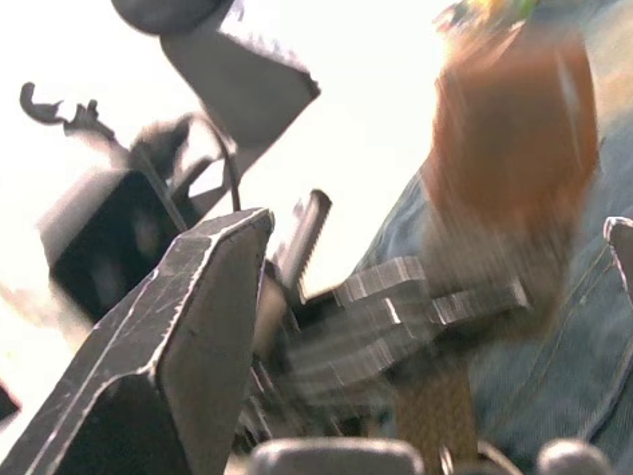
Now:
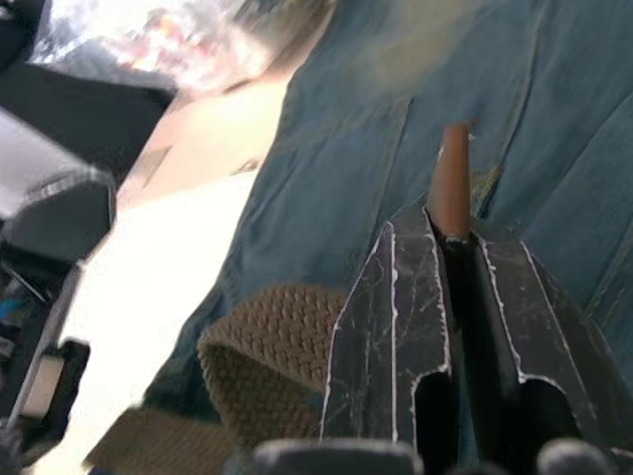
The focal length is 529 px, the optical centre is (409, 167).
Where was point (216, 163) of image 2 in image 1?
[362, 158]
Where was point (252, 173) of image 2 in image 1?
[402, 175]
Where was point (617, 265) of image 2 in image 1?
out of view
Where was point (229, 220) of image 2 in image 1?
[371, 215]
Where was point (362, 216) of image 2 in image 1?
hidden
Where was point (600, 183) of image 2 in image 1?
out of view
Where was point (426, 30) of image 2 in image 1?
[626, 73]
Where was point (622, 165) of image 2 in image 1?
out of view
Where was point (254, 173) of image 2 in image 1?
[404, 176]
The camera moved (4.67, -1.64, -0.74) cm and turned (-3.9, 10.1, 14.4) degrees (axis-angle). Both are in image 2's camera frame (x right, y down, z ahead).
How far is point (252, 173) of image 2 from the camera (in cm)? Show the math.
Same point in image 1: (402, 175)
Lens distortion: small
Without the rotation = (402, 175) rotated by (3.9, -10.1, -14.4) degrees = (306, 152)
Shift in x = 306 - 252 = 54 px
Pixels from centre = 306 - 409 = -103 px
Depth = (focal length * move right - pixels from centre * move ahead) / shift = (529 * 4.67 - (-103) * (-0.74)) / 54 = (2470.43 - 76.22) / 54 = 2394.21 / 54 = 44.3 cm
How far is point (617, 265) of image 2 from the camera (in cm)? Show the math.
Same point in image 1: out of view, so can't triangulate
Depth: about 18.2 cm
